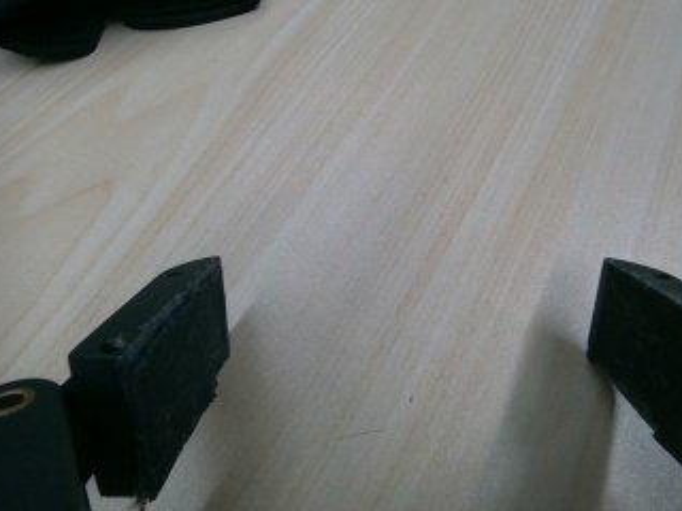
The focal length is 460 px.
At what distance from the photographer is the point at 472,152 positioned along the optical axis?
130mm

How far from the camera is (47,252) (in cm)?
12.0

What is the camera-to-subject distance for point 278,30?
15.7 cm

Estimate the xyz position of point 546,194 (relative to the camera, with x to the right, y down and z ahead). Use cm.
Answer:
(5.6, -1.6, 12.2)

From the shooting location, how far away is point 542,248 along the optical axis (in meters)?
0.115

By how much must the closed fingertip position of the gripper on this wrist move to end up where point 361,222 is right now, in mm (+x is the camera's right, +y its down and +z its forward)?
(-11, -16, 8)

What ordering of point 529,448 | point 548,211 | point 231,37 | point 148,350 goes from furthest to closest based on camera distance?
point 231,37 > point 548,211 > point 529,448 > point 148,350

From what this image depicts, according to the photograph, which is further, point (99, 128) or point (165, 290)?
point (99, 128)

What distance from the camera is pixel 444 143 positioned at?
131mm

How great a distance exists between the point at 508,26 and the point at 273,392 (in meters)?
0.140

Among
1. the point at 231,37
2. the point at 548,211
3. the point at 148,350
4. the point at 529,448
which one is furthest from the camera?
the point at 231,37

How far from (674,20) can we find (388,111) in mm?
109

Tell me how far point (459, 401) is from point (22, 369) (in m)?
0.097

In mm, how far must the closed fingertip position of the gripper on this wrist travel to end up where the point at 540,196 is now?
45

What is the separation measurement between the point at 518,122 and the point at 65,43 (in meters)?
0.141

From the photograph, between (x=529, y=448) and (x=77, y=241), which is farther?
(x=77, y=241)

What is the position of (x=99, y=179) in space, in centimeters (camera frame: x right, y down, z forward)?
(-6.6, -2.1, 13.0)

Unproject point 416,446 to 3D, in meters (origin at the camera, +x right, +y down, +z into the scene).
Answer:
(0.016, 0.040, 0.095)

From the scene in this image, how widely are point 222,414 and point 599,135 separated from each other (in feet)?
0.413

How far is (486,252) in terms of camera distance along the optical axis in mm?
115

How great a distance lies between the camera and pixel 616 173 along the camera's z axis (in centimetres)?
12.4

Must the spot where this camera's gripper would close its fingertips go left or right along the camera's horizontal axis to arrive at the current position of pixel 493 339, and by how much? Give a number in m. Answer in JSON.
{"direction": "right", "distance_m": 0.019}

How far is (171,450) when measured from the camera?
0.070 metres

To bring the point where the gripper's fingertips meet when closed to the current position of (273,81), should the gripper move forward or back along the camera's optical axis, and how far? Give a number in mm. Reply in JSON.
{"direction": "forward", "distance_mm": 33}

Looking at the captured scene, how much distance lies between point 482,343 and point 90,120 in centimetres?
12.7

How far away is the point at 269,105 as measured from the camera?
14.1cm

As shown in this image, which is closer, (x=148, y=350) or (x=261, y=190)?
(x=148, y=350)
